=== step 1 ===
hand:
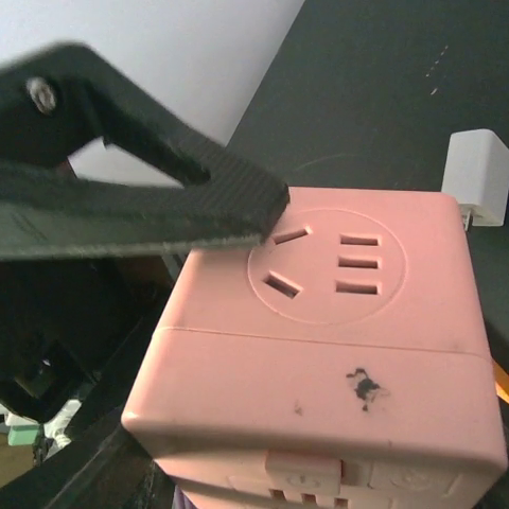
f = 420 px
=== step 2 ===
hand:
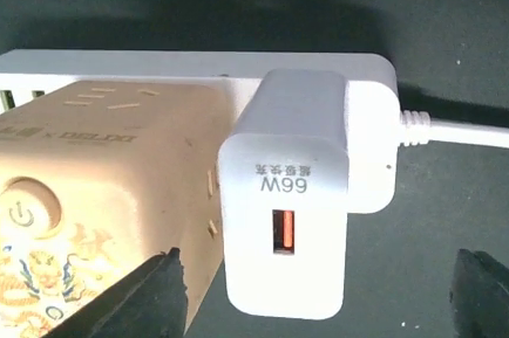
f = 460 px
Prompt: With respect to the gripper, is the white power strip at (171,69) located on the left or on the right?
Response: left

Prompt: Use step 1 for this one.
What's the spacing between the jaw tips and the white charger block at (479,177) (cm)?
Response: 21.2

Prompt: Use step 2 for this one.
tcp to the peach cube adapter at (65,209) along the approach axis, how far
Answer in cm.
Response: 0.5

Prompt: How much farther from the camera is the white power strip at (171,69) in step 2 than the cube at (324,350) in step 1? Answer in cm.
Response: 7.2

